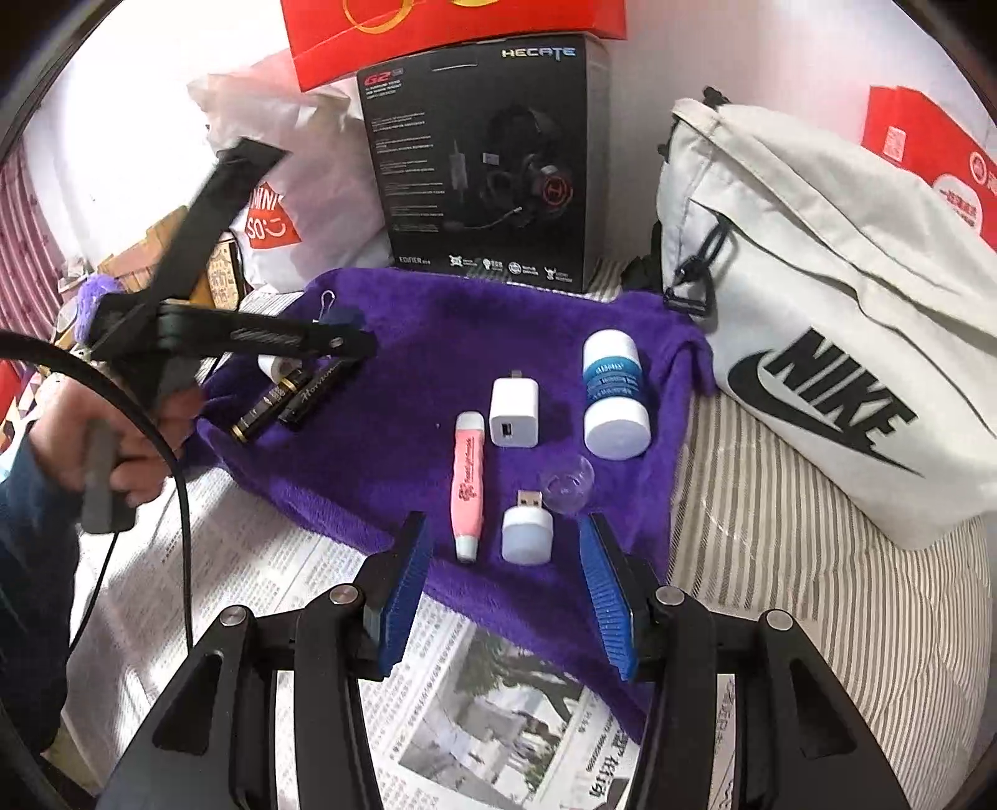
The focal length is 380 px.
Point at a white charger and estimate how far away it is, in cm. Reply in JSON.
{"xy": [514, 417], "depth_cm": 20.4}
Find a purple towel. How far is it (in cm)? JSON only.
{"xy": [372, 460], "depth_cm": 22.2}
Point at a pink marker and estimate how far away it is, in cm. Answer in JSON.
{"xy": [468, 448], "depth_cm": 20.8}
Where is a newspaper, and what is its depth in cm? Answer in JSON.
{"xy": [472, 721], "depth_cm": 13.1}
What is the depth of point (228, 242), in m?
0.557
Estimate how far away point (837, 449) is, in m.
0.164
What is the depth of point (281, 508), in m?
0.190
